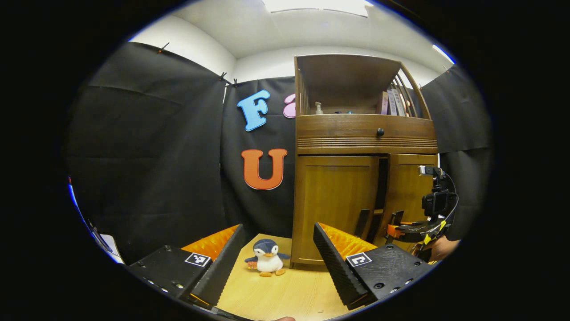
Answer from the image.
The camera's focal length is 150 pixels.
- Need depth of the point at [250, 179] from the camera.
(1) 887 millimeters (2) 1393 millimeters
- (1) 887 millimeters
- does the point at [181, 190] sit closer to the lens than the point at [394, 121] does
(1) Yes (2) No
- (2) No
- Give me the range from the camera to the plush penguin at [267, 257].
(1) 1378 millimeters (2) 755 millimeters (3) 414 millimeters
- (3) 414 millimeters
- Is the shoe cabinet at [363, 160] out past 700 millimeters from the camera?
(1) No (2) Yes
- (1) No
- How far away from the viewer does the point at [205, 241] sit?
(1) 48 millimeters (2) 90 millimeters
- (2) 90 millimeters
